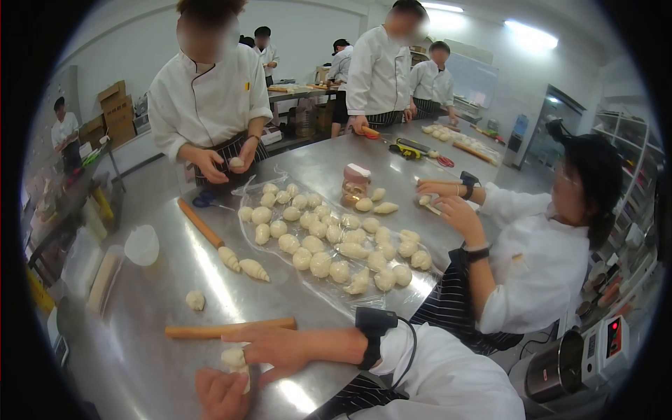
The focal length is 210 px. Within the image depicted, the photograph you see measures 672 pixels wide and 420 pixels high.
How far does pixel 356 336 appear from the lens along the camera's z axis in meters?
0.32

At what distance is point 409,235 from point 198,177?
2.625ft

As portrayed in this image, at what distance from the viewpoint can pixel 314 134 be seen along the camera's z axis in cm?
249.0

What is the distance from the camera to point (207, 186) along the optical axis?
68.0cm

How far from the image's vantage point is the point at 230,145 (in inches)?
26.47

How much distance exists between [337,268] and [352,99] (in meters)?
0.97

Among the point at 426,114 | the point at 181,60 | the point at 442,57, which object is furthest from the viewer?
the point at 426,114

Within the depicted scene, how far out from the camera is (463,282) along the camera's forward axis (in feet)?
1.91

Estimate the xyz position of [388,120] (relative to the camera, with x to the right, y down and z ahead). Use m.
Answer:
(0.280, -0.594, 1.261)

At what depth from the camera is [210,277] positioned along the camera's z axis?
0.41m

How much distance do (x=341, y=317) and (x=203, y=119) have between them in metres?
0.72

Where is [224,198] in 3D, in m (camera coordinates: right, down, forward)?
(-0.403, -0.049, 0.639)

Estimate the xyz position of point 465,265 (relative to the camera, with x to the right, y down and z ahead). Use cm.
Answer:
(29.9, 12.9, 45.8)

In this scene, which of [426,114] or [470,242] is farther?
[426,114]

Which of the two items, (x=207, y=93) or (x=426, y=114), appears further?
(x=426, y=114)

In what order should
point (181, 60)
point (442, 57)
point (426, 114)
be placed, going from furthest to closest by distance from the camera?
point (426, 114) → point (442, 57) → point (181, 60)

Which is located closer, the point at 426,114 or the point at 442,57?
the point at 442,57

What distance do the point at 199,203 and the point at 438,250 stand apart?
2.496 ft

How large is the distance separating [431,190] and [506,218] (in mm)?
309

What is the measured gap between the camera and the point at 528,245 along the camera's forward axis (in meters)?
0.38

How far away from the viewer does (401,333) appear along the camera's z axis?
31.0 cm

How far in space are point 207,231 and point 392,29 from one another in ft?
4.50

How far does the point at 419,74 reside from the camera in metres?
1.56
